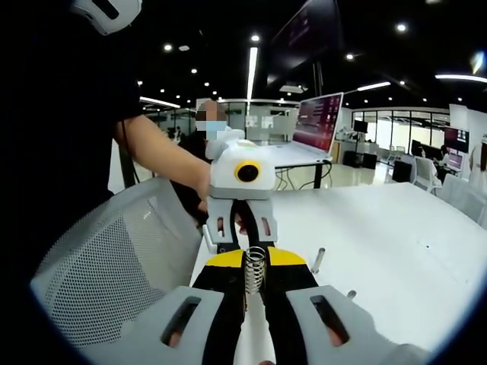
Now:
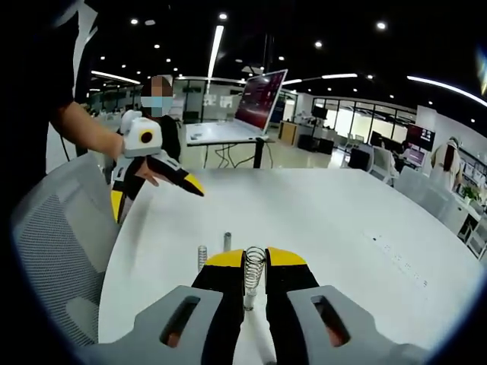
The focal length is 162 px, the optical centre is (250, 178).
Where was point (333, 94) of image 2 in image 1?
[370, 106]
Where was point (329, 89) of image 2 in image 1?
[366, 101]
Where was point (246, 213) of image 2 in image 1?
[321, 233]
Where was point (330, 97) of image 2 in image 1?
[368, 109]
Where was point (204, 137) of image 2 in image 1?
[274, 161]
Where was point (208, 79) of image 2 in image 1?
[247, 101]
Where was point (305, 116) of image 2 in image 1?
[347, 132]
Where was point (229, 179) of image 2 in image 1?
[297, 201]
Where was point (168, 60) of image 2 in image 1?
[207, 84]
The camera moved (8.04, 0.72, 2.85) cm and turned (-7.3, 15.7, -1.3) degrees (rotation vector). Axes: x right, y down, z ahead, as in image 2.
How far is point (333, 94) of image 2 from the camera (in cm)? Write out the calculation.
Same point in image 1: (370, 106)
Lens distortion: too large to triangulate
Depth ≈ 503.8 cm
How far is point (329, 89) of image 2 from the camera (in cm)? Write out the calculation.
Same point in image 1: (366, 101)
Lens distortion: too large to triangulate
Depth ≈ 499.8 cm
